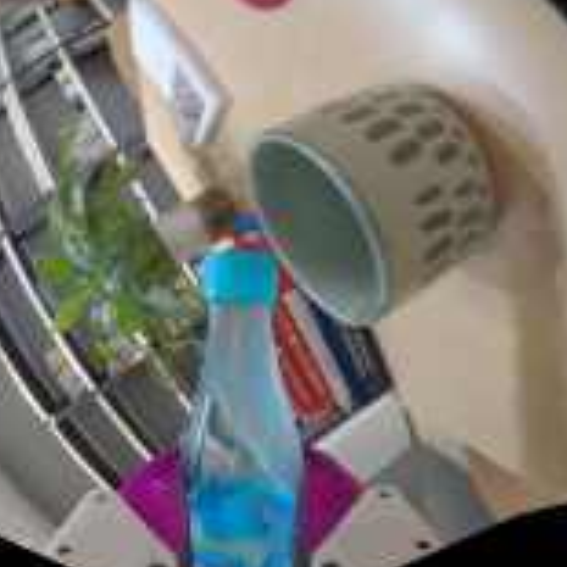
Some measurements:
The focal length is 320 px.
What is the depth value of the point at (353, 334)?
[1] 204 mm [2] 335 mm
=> [2]
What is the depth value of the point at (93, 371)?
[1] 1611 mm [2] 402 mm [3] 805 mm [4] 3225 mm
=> [1]
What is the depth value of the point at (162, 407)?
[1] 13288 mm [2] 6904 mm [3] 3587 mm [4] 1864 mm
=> [4]
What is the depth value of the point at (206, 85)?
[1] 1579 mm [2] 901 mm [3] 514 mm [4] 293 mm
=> [4]
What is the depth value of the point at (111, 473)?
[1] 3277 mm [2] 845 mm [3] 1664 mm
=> [3]
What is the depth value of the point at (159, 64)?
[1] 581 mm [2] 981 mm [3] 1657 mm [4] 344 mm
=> [4]
